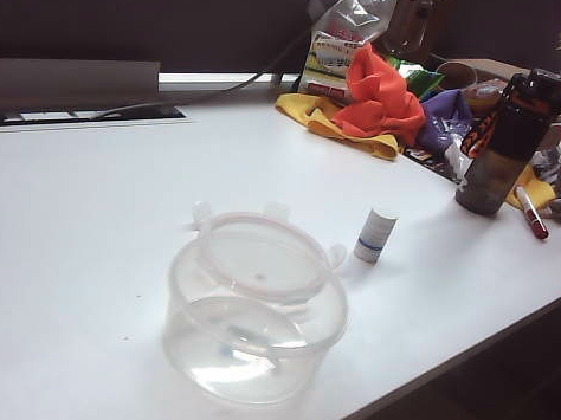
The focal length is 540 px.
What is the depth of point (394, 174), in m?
0.91
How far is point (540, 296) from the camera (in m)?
0.70
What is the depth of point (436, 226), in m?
0.79
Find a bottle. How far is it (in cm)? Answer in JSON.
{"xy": [507, 137], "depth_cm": 78.5}
